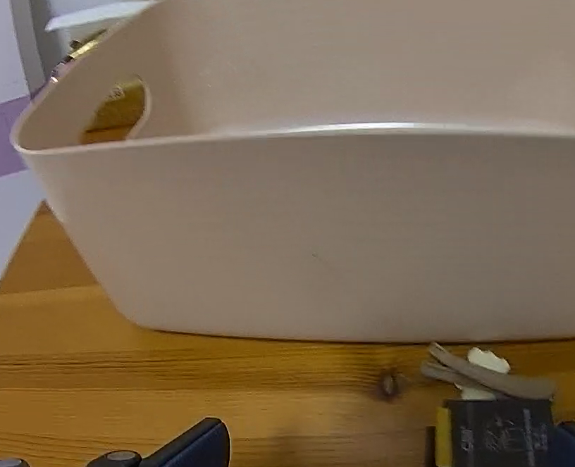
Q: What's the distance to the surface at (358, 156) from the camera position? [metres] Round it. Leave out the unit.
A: 0.15
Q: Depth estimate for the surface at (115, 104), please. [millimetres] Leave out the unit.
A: 434
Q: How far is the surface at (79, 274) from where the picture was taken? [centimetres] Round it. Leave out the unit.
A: 31
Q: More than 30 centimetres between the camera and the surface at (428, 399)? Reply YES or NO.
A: NO
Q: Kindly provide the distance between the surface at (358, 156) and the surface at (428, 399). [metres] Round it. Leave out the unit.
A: 0.12
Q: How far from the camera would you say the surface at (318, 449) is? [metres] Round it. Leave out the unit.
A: 0.20
